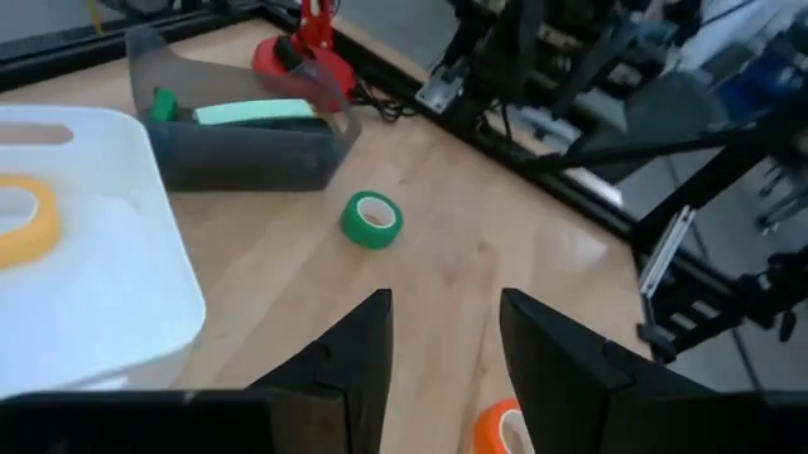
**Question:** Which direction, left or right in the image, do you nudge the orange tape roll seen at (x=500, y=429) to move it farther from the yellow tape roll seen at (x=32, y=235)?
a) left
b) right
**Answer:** b

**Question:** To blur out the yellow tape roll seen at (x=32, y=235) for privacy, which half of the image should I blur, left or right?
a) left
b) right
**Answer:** a

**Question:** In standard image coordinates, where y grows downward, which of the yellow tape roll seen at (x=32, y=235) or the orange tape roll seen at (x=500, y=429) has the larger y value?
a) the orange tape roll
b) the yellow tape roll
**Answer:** a

